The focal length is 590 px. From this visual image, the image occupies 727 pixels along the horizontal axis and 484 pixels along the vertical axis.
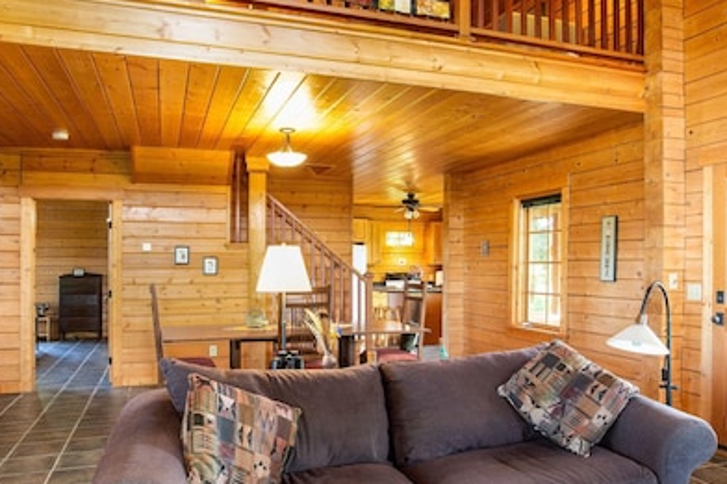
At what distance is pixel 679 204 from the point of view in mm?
4215

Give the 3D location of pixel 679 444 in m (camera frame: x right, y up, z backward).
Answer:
(1.24, -0.79, -2.24)

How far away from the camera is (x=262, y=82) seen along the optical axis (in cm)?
380

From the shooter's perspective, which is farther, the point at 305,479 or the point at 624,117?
the point at 624,117

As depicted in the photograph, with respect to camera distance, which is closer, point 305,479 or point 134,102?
point 305,479

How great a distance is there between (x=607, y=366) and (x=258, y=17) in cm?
372

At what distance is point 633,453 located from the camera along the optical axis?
7.78 ft

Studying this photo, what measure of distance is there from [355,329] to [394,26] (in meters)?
2.27

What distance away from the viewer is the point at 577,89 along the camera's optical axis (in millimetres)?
4141

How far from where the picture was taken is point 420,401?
8.31 feet

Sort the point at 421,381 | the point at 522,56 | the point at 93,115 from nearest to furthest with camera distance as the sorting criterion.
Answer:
1. the point at 421,381
2. the point at 522,56
3. the point at 93,115

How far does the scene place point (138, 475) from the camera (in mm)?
1736

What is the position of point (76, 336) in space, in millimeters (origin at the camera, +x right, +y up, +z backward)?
(-4985, -1672, -10527)

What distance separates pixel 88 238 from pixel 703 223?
32.2 feet

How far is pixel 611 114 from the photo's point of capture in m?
4.41

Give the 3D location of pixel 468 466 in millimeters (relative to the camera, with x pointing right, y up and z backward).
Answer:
(415, -887, -2280)

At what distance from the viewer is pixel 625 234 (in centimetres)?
465

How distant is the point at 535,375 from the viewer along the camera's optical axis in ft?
8.70

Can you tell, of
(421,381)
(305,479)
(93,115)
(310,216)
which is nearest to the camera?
(305,479)

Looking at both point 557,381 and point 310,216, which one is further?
point 310,216

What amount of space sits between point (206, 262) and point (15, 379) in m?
2.14

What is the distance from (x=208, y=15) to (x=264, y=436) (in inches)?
92.7

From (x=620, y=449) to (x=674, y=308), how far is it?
2.11 m
